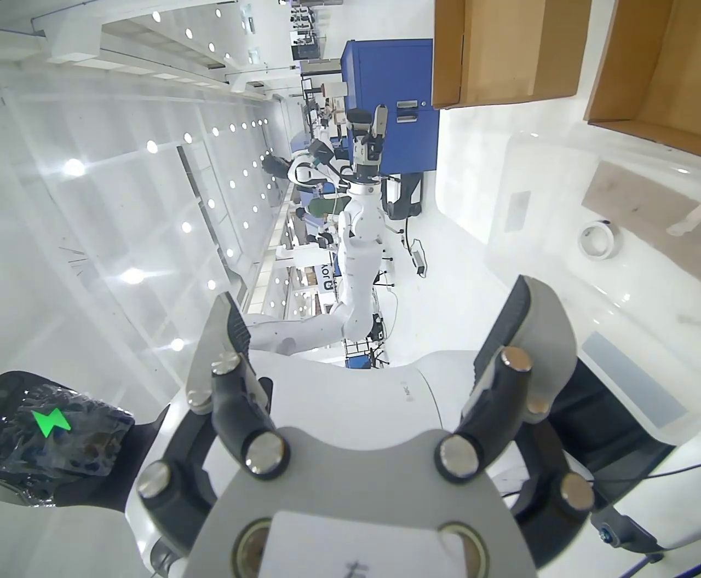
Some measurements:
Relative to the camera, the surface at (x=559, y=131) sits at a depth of 0.358 m.
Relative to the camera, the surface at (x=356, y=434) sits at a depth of 0.384 m.
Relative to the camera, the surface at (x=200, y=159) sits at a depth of 4.919 m.
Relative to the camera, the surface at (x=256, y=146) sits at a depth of 5.737 m.
